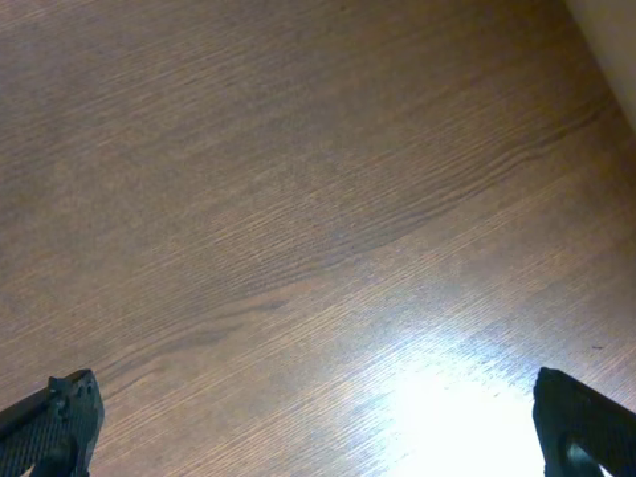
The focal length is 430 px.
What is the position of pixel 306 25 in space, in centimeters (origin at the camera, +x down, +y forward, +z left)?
(-17.9, 36.0, 0.9)

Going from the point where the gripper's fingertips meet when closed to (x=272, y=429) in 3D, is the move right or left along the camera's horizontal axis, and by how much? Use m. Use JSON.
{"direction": "left", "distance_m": 0.031}

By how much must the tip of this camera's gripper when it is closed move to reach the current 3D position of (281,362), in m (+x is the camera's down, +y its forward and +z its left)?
(0.059, 0.230, 0.025)

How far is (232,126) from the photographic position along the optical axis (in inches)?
13.26

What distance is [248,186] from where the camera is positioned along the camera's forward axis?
334mm

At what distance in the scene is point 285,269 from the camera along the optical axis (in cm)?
33.3

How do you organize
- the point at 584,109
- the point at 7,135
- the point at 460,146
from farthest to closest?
the point at 584,109
the point at 460,146
the point at 7,135

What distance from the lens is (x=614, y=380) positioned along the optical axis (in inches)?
15.05

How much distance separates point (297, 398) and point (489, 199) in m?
0.232

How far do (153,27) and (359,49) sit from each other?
0.169 metres

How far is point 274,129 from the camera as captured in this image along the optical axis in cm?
34.4

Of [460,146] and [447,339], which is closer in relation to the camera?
[447,339]

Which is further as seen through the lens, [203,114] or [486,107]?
[486,107]

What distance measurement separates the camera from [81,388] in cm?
9.0

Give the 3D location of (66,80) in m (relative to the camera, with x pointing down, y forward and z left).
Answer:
(-0.119, 0.315, 0.188)

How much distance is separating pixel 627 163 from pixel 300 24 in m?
0.333

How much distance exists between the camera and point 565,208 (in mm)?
392

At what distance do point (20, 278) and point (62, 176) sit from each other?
0.255 ft

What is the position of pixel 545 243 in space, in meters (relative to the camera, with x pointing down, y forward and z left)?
(0.004, 0.383, -0.201)

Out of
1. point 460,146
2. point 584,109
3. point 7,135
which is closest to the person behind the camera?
point 7,135

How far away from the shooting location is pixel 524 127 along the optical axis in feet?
1.289

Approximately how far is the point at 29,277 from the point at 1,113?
4.79 inches

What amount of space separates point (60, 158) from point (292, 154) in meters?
0.172

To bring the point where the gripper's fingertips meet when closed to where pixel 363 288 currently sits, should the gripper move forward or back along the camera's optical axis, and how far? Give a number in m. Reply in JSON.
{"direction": "forward", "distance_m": 0.249}

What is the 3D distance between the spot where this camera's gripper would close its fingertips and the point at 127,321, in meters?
0.251

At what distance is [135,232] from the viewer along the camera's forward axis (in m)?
0.313

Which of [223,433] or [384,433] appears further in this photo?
[384,433]
